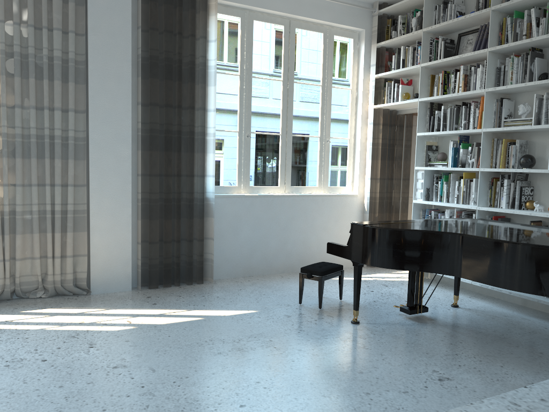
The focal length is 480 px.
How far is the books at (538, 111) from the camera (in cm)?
418.1
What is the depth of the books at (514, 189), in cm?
436.5
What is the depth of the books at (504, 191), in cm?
449.4
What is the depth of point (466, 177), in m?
4.84
